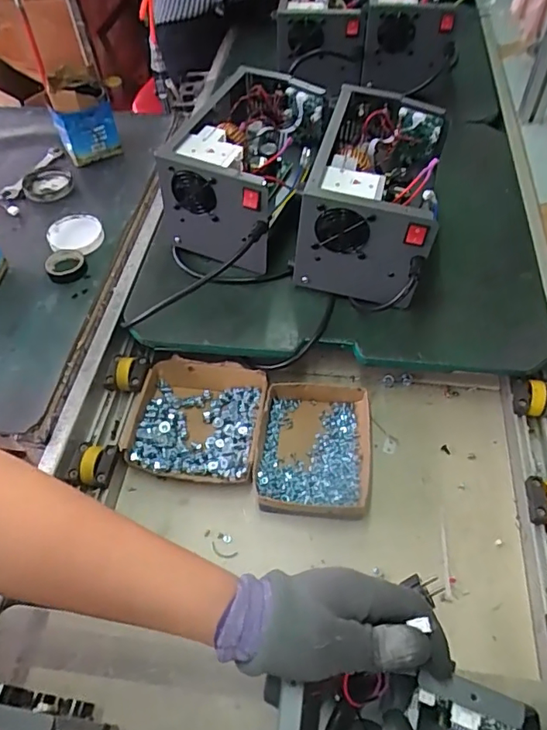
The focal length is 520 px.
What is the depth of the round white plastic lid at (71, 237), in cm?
86.1
